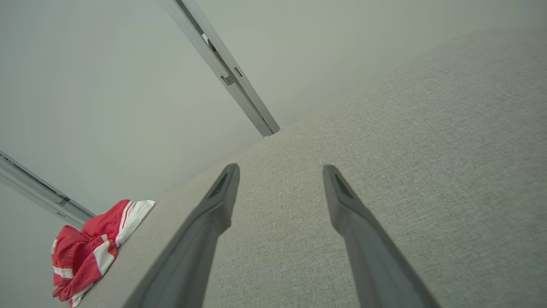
**Question:** Compute the depth of the spot at x=212, y=40 in camera coordinates. Answer in centimeters. Leave out the unit.
**Answer:** 63.5

**Question:** The spot at x=467, y=200 to the spot at x=207, y=60, how far, in centimeters? Leave out the unit.
**Answer:** 69.7

**Question:** Of the spot at x=207, y=60 and the spot at x=201, y=211, which lies nearer to the camera?
**Answer:** spot at x=201, y=211

**Question:** Which has the larger depth value, the spot at x=392, y=156 or the spot at x=80, y=56?
**Answer:** spot at x=80, y=56

**Question:** Tell me how far into the scene the spot at x=467, y=200 sits, measured from the camera. Answer in centimeters. Leave out the unit.
**Answer:** 16.9

**Question:** Give the depth of the spot at x=416, y=158 relative to the camera. Answer in centimeters. Leave out the unit.
**Answer:** 22.1

**Question:** Taking depth into account, what's the distance between the spot at x=416, y=158 and the spot at x=201, y=211, in centimeters? Leave out the unit.
**Answer:** 22.8

